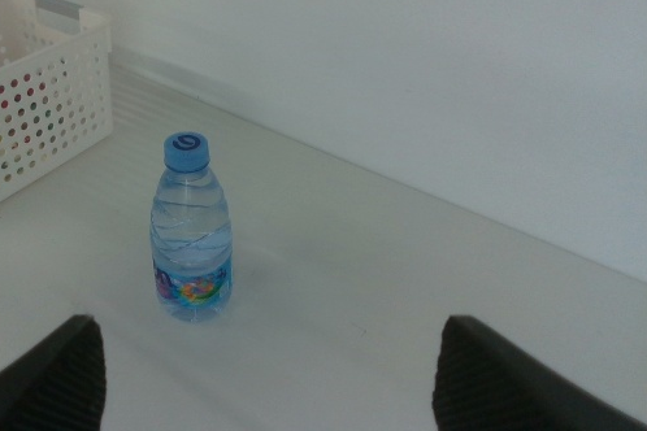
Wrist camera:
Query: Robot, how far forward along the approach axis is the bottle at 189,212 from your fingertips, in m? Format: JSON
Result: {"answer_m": 0.286}
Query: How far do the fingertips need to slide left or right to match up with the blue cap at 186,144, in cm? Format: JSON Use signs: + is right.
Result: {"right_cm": -4.7}
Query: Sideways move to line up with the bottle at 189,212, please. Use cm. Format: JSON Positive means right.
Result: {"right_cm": -4.6}
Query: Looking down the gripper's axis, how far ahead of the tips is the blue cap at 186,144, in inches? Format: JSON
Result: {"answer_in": 11.7}
